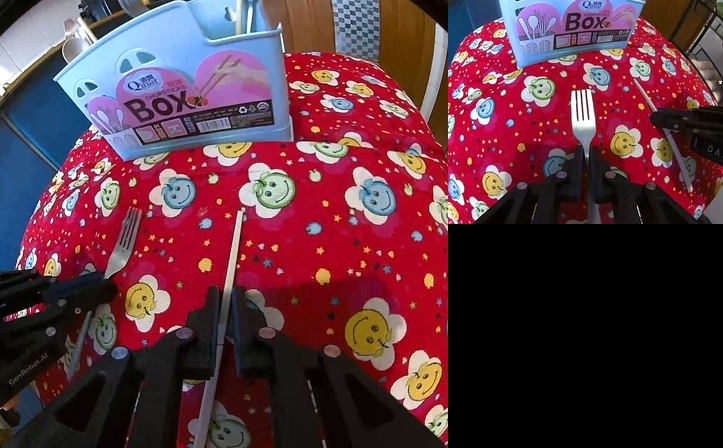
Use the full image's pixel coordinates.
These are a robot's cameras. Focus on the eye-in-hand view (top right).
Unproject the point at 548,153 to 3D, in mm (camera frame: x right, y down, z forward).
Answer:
(-36, 40, 116)

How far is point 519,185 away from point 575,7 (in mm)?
167

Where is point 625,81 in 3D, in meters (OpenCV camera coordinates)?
(0.054, -0.042, 0.167)

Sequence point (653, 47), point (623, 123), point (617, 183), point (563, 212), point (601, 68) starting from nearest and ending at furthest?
point (617, 183) < point (563, 212) < point (623, 123) < point (601, 68) < point (653, 47)

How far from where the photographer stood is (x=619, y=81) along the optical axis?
16.6 centimetres

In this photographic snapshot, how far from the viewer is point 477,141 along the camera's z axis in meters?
0.107

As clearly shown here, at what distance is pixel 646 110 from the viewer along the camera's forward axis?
15.1 centimetres

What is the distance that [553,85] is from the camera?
14.0 cm

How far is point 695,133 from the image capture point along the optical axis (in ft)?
0.253

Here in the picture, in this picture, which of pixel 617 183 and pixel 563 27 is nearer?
pixel 617 183

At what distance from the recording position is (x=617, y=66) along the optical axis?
17.2 centimetres

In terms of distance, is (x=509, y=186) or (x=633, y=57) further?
(x=633, y=57)

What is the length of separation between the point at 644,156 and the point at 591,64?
12.9 centimetres

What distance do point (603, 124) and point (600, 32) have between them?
0.123 meters

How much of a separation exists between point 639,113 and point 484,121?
0.184 m

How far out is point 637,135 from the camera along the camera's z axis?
0.134m

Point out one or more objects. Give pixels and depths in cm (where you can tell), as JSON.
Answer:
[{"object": "black wire rack", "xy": [701, 24]}, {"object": "metal fork", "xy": [583, 116], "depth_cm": 13.2}, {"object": "red flowered tablecloth", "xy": [496, 136], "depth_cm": 11.6}, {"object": "blue cabinet", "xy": [448, 27]}, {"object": "chopstick", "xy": [644, 96], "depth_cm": 16.0}, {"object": "light-blue utensil box", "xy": [569, 18], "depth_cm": 11.8}]

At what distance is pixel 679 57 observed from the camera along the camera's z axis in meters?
0.219
